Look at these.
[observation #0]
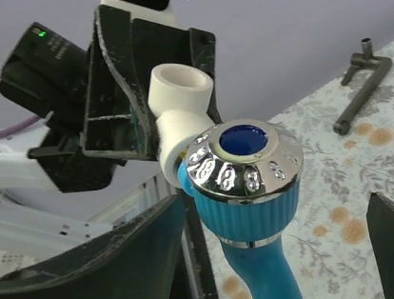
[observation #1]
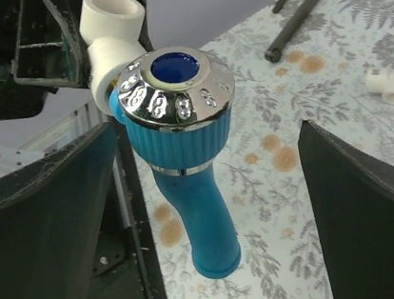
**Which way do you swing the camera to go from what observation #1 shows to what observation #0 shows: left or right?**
left

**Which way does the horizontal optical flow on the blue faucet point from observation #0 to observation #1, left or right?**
left

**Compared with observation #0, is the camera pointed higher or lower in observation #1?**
lower

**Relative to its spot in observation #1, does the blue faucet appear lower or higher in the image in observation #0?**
lower

